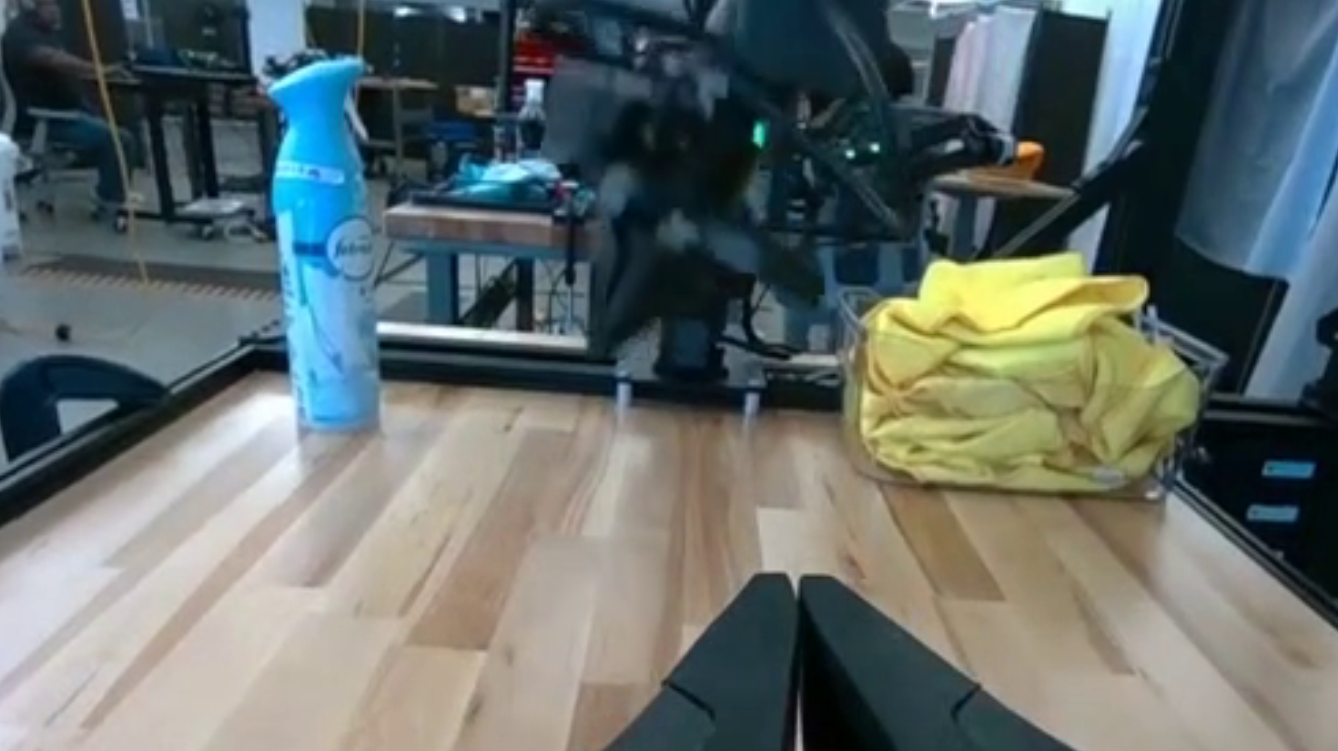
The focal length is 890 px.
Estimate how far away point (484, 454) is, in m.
0.614
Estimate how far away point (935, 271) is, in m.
0.617
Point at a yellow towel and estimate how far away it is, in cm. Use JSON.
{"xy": [1022, 394], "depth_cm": 59.8}
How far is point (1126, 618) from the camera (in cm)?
47.7
